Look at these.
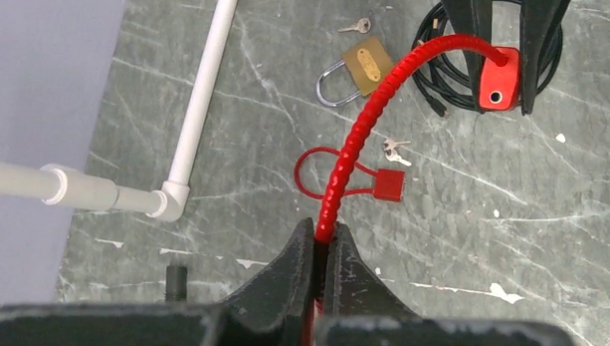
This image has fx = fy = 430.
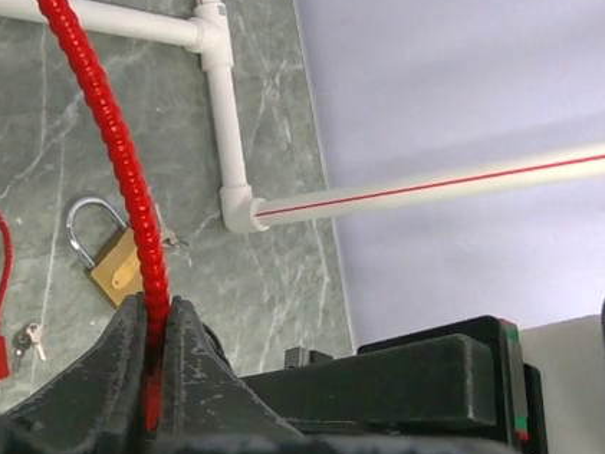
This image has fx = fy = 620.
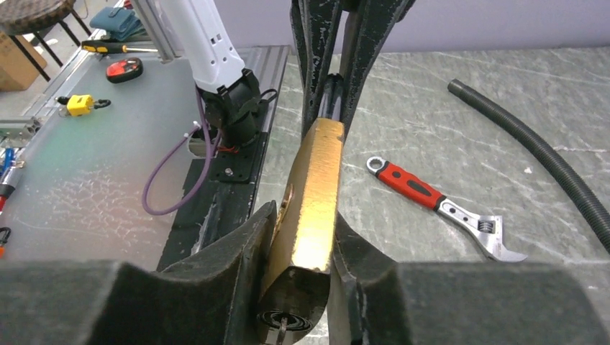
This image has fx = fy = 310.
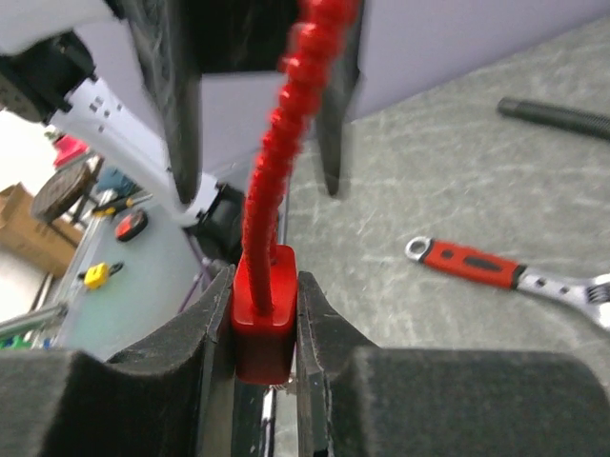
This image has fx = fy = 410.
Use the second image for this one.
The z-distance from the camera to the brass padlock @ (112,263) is 51.3 cm.
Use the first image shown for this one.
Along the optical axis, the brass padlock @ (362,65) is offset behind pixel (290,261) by 41.4 cm.
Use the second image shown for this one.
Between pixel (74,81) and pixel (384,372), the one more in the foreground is pixel (384,372).
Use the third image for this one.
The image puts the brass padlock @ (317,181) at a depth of 8.5 cm.
